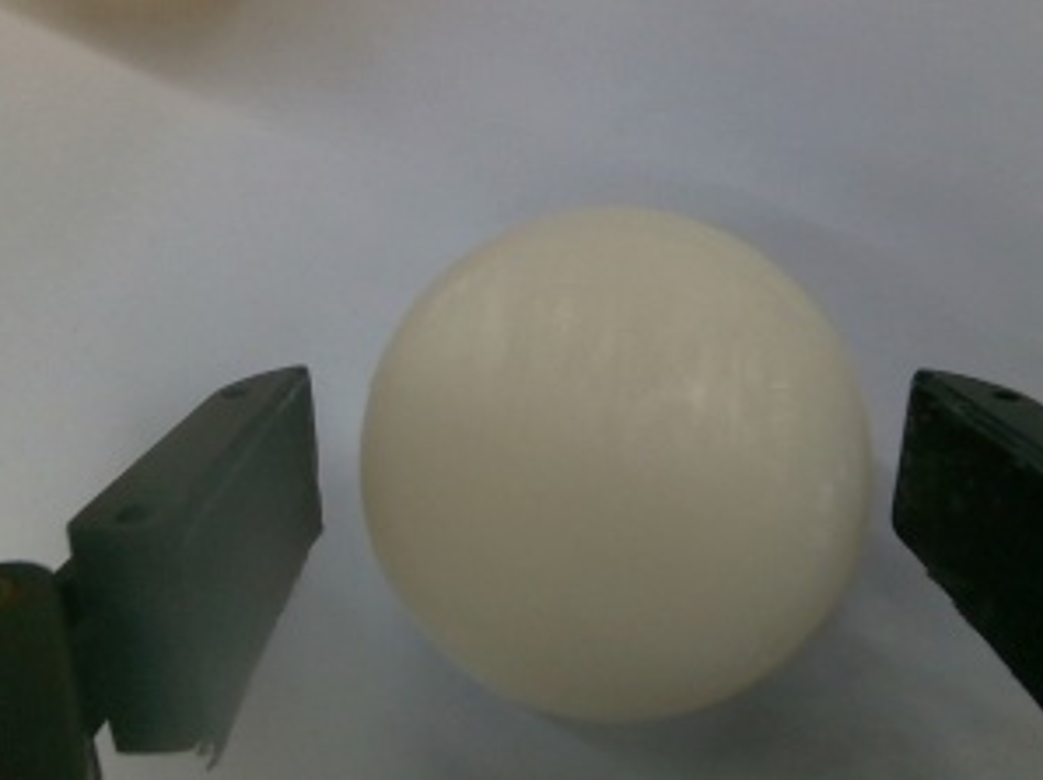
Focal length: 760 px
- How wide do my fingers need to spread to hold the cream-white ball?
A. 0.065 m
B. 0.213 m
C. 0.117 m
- A. 0.065 m
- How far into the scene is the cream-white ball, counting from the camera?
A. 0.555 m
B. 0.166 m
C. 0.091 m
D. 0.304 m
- C. 0.091 m
